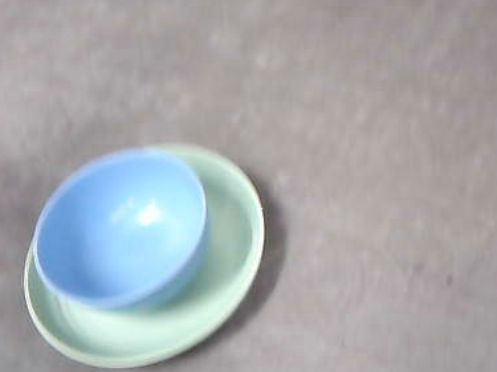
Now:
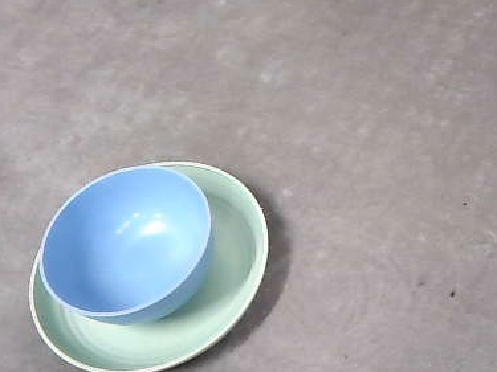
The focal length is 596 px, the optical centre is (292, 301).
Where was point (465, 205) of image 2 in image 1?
[463, 191]
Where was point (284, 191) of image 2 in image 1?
[280, 177]
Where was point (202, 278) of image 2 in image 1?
[196, 267]
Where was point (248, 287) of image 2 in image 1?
[244, 276]
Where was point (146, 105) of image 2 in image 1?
[139, 90]
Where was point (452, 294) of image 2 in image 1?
[449, 281]
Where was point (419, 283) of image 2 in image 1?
[416, 270]
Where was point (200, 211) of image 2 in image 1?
[195, 198]
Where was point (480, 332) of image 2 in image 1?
[477, 320]
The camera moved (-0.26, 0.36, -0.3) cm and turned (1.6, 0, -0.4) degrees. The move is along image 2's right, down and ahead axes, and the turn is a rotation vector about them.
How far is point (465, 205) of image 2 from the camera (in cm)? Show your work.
Same point in image 1: (463, 191)
Lens distortion: small
Corrected for the turn = (463, 191) rotated by (-1.6, 0, 0.4) degrees = (463, 209)
Parallax in y = 209 − 205 = 4 px, too small to triangulate
Estimated depth ≈ 47.6 cm
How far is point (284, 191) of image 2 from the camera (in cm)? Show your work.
Same point in image 1: (280, 177)
Lens distortion: small
Corrected for the turn = (280, 177) rotated by (-1.6, 0, 0.4) degrees = (281, 194)
Parallax in x = 281 − 284 = -3 px, too small to triangulate
Estimated depth ≈ 51.8 cm
